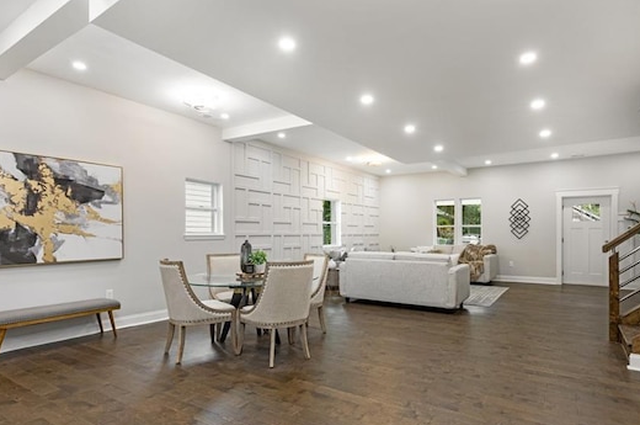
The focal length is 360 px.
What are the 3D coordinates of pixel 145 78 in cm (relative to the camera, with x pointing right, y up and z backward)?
(-190, 147, -422)

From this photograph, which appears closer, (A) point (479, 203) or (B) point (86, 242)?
(B) point (86, 242)

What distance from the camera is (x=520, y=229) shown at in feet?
27.7

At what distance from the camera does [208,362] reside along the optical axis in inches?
130

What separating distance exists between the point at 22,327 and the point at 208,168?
3.02m

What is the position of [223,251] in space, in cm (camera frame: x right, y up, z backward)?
(-154, -65, -595)

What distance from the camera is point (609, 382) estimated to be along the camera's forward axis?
262 centimetres

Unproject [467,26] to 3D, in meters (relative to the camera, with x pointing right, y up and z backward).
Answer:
(1.03, 1.29, -2.54)

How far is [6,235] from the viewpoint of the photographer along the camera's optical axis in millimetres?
3824

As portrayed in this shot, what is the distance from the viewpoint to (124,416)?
7.70 feet

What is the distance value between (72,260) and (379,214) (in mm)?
7822

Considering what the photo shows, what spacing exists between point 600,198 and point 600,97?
504 cm

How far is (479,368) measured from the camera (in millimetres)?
2978

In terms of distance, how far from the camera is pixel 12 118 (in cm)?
397

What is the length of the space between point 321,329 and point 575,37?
11.9 ft

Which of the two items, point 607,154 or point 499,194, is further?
point 499,194

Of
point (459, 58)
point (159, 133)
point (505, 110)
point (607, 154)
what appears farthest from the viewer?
point (607, 154)

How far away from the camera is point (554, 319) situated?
4.63 meters

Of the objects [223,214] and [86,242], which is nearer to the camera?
[86,242]

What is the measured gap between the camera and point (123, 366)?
129 inches

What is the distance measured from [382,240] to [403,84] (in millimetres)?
7361

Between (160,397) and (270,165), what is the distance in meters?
4.81

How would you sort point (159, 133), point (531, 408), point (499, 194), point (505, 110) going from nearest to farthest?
point (531, 408)
point (505, 110)
point (159, 133)
point (499, 194)
